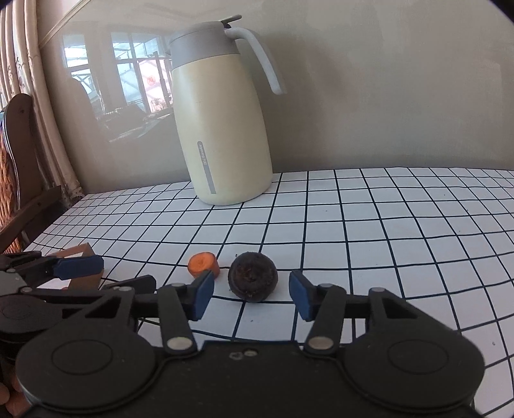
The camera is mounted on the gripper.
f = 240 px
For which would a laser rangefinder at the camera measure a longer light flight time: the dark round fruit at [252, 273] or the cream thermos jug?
the cream thermos jug
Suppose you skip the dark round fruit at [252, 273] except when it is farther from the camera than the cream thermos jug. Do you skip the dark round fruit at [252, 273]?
yes
